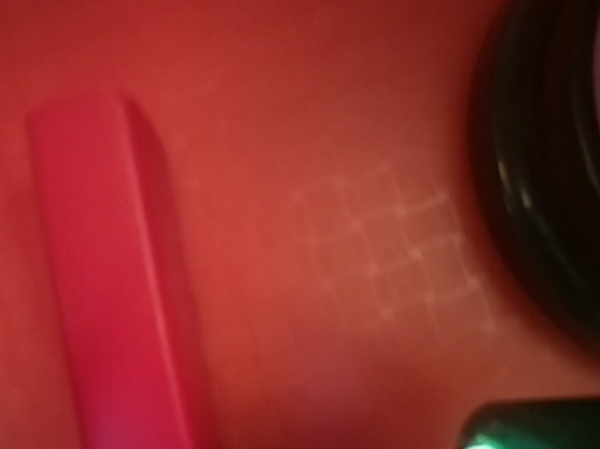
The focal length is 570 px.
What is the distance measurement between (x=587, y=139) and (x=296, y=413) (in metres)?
0.061

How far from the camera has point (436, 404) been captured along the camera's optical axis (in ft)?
0.321

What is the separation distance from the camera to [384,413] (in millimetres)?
97

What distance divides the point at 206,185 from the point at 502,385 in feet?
0.204

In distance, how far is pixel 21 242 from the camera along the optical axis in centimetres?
9.6

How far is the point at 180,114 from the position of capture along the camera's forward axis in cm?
10.1

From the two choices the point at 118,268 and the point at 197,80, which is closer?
the point at 118,268

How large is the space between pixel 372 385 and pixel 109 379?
47mm

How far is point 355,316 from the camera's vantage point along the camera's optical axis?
99 mm

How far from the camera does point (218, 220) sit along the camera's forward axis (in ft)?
0.325

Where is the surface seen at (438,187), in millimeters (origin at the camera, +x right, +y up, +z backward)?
(24, 6, -103)

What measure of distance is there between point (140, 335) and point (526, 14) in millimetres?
78

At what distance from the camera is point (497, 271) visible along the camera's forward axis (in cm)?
10.2

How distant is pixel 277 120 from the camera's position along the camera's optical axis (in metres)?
0.102

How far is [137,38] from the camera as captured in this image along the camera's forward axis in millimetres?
102

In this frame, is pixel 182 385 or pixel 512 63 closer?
pixel 182 385

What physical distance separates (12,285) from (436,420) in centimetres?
7.8

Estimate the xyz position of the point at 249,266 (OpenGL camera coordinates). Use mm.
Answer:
(-9, -7, -98)

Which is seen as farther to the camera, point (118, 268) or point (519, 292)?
point (519, 292)

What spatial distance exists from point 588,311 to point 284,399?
51mm

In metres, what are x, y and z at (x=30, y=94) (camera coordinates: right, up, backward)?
(-0.048, 0.024, -0.099)
